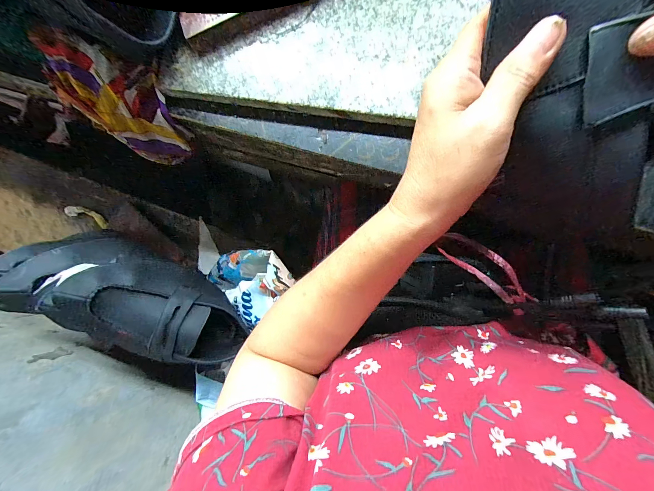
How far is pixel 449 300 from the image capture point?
0.334 metres

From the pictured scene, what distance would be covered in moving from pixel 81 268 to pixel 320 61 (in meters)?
0.476

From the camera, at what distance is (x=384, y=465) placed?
6.46 inches

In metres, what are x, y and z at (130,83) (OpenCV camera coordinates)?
(-0.225, -0.184, 0.326)

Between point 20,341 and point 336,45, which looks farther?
point 20,341

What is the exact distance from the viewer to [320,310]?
235mm

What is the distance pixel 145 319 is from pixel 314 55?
1.431ft

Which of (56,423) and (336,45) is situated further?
(56,423)

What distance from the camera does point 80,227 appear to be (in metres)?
0.625

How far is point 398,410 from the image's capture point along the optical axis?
19.5 cm

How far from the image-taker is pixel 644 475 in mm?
141

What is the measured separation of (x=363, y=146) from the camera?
0.304 metres

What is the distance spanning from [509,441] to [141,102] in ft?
1.527

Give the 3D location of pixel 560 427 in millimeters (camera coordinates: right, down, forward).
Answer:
(145, 113, 177)

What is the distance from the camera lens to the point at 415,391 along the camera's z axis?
0.690 feet

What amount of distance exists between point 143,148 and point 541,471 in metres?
0.520

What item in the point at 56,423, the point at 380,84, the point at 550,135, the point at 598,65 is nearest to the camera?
the point at 598,65

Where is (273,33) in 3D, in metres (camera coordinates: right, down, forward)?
(-0.056, -0.224, 0.303)

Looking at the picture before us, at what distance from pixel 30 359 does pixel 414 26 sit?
814 millimetres

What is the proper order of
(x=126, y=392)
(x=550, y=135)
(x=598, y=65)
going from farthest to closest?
1. (x=126, y=392)
2. (x=550, y=135)
3. (x=598, y=65)

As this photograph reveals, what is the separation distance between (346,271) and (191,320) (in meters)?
0.352

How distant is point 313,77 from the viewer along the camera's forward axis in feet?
0.965

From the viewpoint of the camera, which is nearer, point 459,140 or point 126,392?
point 459,140
